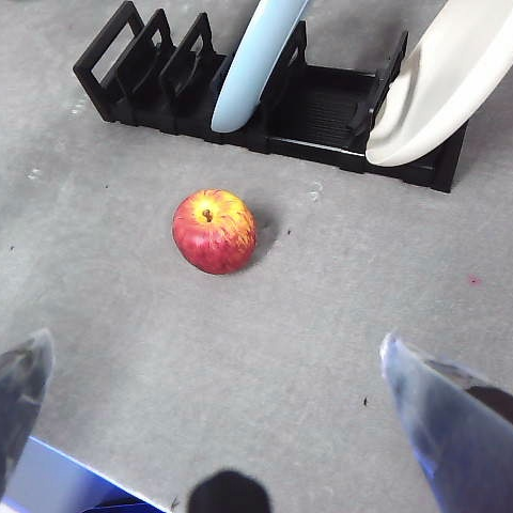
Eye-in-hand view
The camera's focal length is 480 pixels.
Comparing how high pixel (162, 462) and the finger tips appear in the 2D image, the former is lower.
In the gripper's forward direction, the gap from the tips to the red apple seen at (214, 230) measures 0.265 metres.
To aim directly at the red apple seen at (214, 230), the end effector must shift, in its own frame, down.
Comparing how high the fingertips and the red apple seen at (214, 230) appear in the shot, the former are lower.
